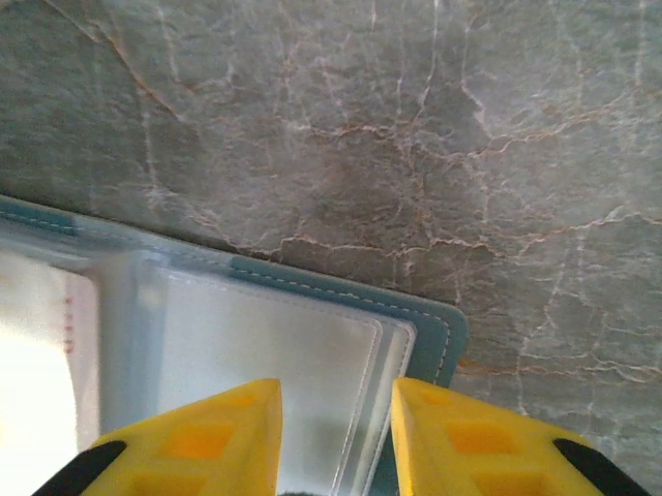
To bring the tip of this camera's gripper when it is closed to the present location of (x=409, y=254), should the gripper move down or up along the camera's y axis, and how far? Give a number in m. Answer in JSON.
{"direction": "up", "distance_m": 0.033}

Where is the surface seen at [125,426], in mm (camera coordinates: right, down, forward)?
(-58, 50, 111)

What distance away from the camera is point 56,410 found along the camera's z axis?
0.101m

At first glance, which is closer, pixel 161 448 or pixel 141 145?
pixel 161 448

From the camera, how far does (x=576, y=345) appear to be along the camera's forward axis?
9.4cm

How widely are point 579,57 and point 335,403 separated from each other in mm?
93

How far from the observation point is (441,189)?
0.288 feet

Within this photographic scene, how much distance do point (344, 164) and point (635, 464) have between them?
4.15 inches

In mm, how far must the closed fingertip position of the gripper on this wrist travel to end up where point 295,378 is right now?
14

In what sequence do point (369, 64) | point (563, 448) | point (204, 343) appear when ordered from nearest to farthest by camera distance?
point (563, 448) → point (369, 64) → point (204, 343)

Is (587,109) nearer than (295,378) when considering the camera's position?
Yes

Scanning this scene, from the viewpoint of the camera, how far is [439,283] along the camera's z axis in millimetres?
95

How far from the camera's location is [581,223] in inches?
3.37

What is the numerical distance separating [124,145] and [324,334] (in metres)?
0.066

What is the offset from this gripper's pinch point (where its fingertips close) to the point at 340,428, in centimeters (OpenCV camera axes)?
(0.1, 1.2, 1.1)

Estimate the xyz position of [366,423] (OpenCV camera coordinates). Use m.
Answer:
(0.008, 0.046, 0.104)

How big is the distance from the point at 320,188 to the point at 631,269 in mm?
70

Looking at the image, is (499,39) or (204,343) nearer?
(499,39)

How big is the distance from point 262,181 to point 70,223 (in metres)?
0.052

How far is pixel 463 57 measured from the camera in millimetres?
79

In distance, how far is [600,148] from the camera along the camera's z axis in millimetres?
80

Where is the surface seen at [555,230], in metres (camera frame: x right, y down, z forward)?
(0.048, -0.003, 0.087)

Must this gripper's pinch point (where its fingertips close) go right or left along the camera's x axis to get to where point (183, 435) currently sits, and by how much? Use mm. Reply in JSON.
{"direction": "left", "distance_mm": 27}

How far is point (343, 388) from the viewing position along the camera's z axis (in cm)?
10.1

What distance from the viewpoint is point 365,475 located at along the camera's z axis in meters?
0.109

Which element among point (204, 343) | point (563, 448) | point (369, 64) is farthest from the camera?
point (204, 343)
